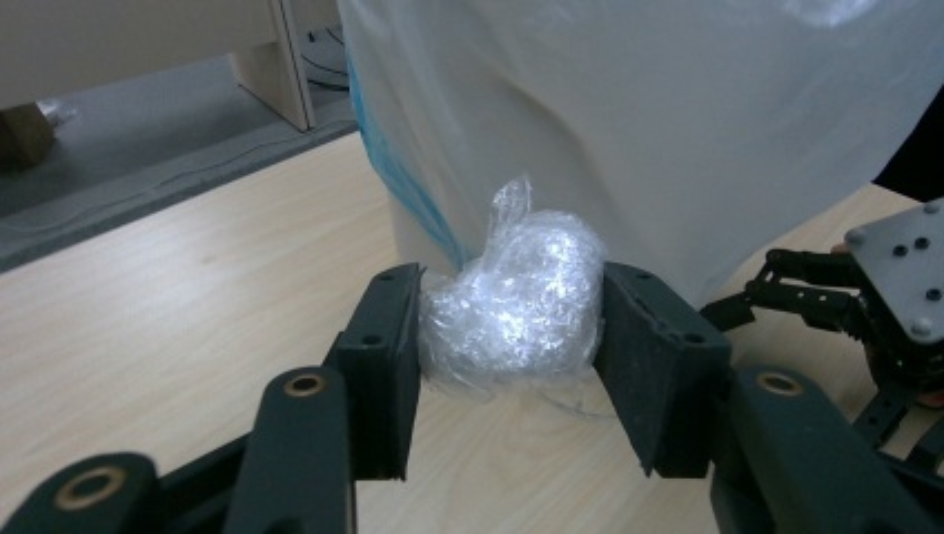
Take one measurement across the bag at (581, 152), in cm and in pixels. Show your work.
Real span ≈ 21.0 cm
Opposite edges: (368, 152), (893, 152)
Span in the image = 893 − 368 = 525 px
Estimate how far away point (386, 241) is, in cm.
38.1
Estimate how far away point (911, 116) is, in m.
0.14
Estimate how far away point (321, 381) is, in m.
0.07
